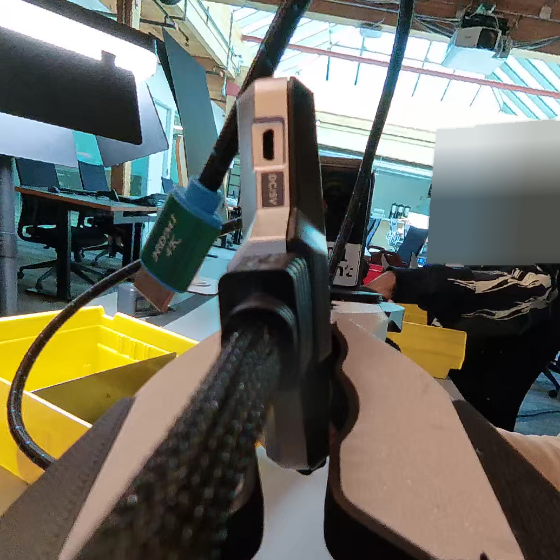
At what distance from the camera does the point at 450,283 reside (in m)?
1.016

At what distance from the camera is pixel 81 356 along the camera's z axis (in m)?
0.575

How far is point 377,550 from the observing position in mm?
61

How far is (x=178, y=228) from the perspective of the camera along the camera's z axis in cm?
12.8

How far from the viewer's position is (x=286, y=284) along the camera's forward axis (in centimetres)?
8.6

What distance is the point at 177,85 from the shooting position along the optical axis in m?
1.135

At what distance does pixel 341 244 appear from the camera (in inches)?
8.76

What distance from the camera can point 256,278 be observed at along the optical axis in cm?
8.7

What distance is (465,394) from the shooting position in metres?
1.056
